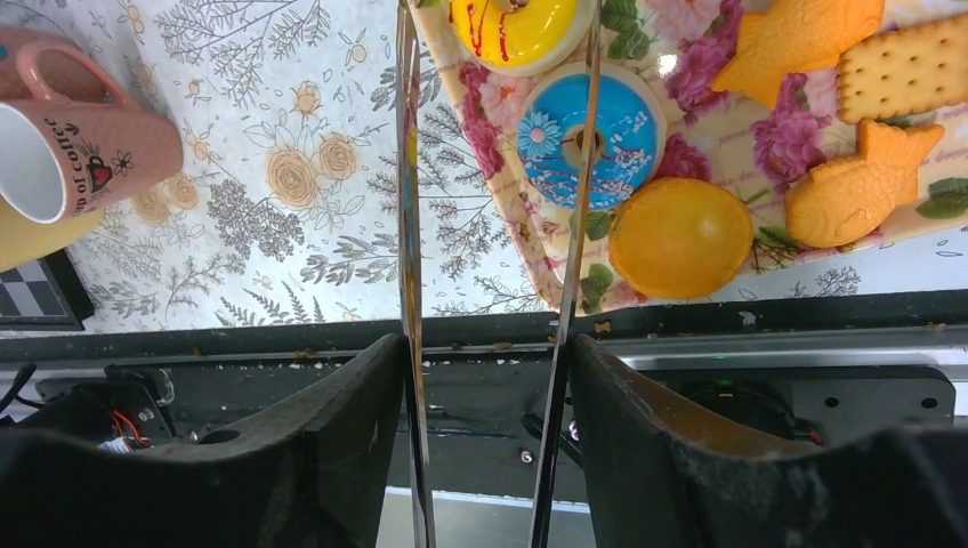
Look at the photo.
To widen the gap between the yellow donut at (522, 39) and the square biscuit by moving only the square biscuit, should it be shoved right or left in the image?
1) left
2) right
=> 2) right
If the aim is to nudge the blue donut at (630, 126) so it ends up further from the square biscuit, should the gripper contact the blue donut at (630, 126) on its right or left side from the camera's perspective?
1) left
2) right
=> 2) right
